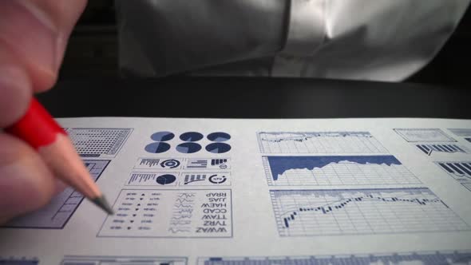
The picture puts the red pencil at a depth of 4 in.
